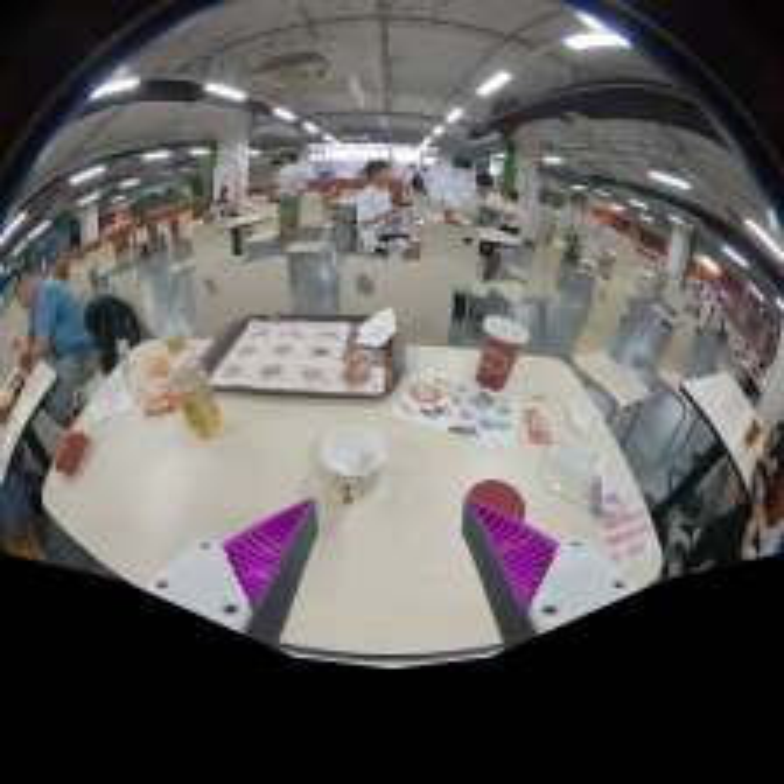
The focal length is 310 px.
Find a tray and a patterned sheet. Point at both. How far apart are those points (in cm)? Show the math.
Tray: at (299, 355), depth ≈ 61.0 cm
Patterned sheet: at (456, 404), depth ≈ 54.3 cm
Offset in the image plane ≈ 32.4 cm
Depth offset = 61.0 - 54.3 = 6.7 cm
Straight-line distance = sqrt(offset in the image plane^2 + depth offset^2) = sqrt(32.4^2 + 6.7^2) = 33.1 cm
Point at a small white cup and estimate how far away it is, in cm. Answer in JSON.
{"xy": [351, 460], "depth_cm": 41.8}
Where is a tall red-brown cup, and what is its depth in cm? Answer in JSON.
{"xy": [498, 355], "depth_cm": 52.3}
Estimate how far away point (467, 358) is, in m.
0.660
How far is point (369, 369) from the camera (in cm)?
59.5
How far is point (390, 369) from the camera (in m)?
0.582
